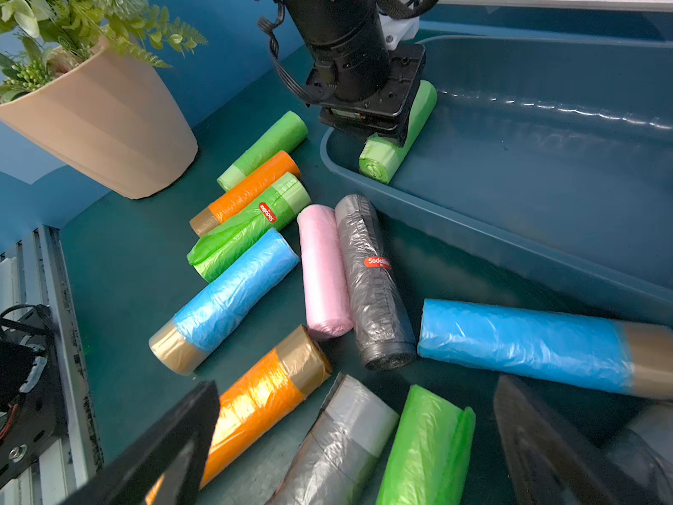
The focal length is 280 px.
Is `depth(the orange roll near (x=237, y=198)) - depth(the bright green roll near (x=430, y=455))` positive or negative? Positive.
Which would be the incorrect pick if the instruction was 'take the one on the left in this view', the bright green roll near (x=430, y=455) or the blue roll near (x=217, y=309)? The bright green roll.
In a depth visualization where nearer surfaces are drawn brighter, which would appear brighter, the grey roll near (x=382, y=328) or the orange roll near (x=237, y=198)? The grey roll.
